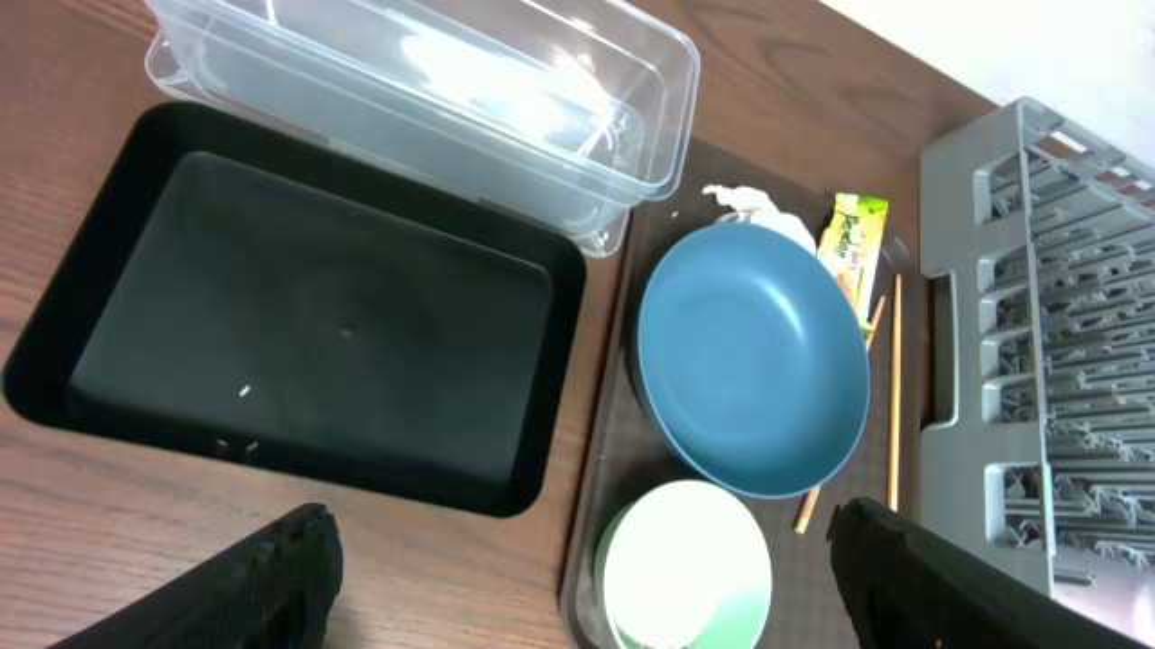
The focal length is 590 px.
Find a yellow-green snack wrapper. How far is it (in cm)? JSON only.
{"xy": [852, 237], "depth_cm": 51.9}
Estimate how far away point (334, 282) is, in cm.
36.9
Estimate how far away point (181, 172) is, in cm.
35.1
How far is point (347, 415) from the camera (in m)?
0.354
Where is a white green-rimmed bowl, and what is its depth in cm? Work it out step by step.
Location: (683, 577)
Endpoints: (596, 564), (769, 564)
Apparent span = 769 - 596 = 173 px
True span ≈ 11.6 cm
Depth = focal length × true span / apparent span = 590 × 11.6 / 173 = 39.6 cm
